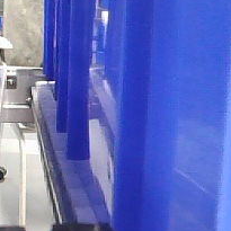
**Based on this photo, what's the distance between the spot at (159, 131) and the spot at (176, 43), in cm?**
3.3cm.

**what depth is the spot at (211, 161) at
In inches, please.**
6.3in.

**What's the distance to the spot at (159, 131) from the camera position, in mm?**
201mm.

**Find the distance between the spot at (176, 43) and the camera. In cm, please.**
18.5cm.

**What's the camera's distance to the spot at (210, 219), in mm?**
167mm.

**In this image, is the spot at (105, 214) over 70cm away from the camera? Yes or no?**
No.

